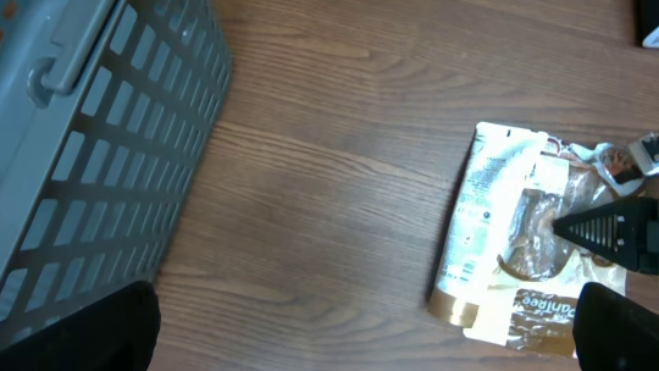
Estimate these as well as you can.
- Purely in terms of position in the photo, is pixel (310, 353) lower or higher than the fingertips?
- lower
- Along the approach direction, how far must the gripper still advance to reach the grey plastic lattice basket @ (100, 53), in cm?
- 12.3 centimeters
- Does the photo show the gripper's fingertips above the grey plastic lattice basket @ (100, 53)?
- no
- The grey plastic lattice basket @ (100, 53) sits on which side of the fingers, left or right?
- left
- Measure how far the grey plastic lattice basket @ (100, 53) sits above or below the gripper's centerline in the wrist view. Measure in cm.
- up by 3.7 centimeters
